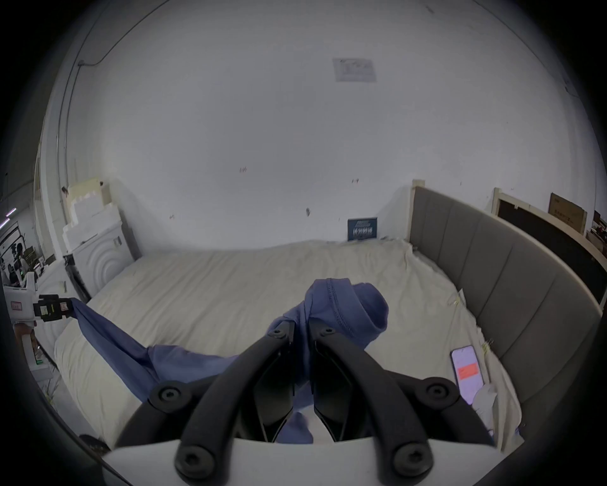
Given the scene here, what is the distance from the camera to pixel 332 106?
0.747 meters

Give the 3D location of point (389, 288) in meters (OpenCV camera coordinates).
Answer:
(0.307, 0.162, 0.582)

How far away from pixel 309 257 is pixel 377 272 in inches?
13.29

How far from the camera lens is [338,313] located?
4.05 inches

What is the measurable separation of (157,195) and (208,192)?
19.53 inches

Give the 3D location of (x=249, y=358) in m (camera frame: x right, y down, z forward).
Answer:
(-0.023, 0.048, 0.063)

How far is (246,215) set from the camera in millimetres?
1036

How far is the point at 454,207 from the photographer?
0.492 m

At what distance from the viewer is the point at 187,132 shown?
2.710ft

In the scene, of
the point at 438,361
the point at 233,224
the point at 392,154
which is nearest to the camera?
the point at 438,361

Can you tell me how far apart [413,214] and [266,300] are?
824 millimetres

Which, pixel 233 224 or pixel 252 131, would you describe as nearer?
pixel 252 131

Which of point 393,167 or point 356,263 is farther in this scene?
point 393,167

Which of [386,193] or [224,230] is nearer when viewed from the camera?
[386,193]

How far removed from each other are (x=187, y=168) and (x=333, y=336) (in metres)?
1.250

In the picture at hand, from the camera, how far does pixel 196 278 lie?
2.597 ft

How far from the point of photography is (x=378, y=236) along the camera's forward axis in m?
1.025

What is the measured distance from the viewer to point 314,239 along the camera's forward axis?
3.487ft

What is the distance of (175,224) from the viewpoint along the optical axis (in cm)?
110.1

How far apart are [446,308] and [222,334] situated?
0.718 m

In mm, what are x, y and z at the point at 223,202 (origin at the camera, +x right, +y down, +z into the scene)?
(-490, -250, 1010)

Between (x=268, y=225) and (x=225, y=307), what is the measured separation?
574 millimetres

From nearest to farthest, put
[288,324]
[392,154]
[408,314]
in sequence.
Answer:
[288,324] < [408,314] < [392,154]
